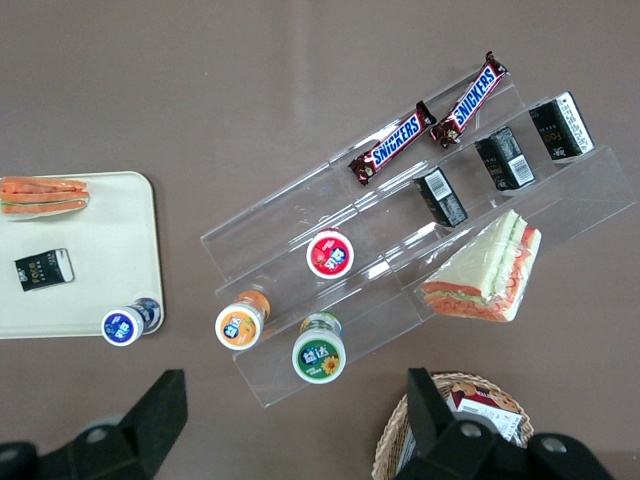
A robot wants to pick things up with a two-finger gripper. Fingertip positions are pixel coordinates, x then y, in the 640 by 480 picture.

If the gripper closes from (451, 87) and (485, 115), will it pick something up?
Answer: Yes

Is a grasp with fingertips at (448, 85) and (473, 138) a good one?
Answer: No

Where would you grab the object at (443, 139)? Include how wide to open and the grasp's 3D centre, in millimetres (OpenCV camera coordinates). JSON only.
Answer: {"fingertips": [[452, 94], [479, 115]], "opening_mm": 51, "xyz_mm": [211, -202, 571]}

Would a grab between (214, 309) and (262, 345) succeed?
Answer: Yes

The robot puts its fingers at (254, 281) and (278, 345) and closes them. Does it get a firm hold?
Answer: No

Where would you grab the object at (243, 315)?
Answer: [[220, 302], [267, 338]]

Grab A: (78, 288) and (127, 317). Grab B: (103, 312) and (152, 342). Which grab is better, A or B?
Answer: B

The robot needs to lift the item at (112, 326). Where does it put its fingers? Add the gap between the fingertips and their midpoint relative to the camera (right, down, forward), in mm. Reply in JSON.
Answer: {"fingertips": [[118, 300], [144, 341]], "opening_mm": 74, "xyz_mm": [-294, 123, 583]}

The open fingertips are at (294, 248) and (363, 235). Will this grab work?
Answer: Yes

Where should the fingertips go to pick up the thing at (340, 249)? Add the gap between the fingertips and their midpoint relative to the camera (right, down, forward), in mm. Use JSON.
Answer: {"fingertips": [[301, 246], [361, 255]], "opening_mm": 75, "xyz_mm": [8, 13, 478]}

